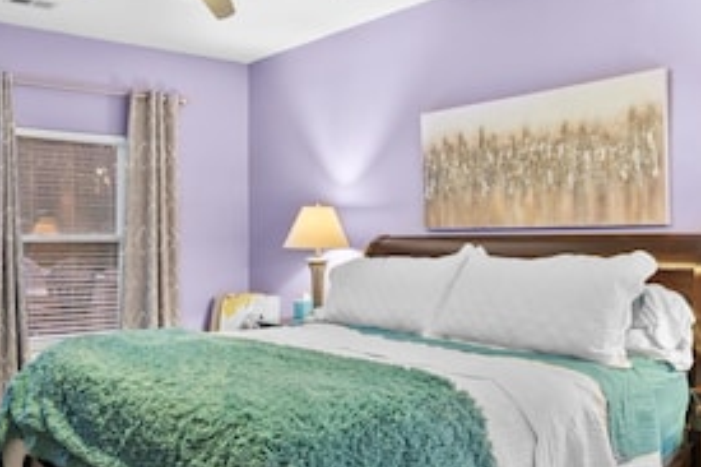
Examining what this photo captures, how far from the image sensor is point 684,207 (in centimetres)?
338

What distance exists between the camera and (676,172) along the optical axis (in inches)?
134

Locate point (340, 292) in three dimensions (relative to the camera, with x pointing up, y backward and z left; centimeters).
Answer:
(-30, -398, 6)

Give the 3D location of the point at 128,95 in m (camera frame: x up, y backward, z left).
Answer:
(0.95, -5.26, 1.54)

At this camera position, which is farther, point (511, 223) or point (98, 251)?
point (98, 251)

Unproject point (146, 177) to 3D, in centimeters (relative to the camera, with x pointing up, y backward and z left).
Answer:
(39, -527, 142)

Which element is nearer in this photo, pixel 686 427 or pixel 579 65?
pixel 686 427

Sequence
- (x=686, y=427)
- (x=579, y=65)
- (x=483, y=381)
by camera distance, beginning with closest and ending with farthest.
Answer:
(x=483, y=381) < (x=686, y=427) < (x=579, y=65)

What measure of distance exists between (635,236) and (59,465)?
254cm

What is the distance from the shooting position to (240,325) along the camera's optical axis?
486 centimetres

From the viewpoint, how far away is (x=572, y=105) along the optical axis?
374 centimetres

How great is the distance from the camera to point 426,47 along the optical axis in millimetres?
4519

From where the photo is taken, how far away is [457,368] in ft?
8.53

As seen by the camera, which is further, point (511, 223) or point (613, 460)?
point (511, 223)

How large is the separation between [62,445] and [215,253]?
3323mm

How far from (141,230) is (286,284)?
3.57 ft

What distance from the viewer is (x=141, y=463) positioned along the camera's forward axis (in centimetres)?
205

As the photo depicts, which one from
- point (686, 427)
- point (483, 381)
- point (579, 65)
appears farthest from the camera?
point (579, 65)

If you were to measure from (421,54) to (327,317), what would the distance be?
5.45 ft

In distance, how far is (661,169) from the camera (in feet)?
11.2

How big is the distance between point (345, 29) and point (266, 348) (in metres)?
2.72

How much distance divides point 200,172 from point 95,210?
83 cm

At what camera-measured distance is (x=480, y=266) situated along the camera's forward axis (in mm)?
3529
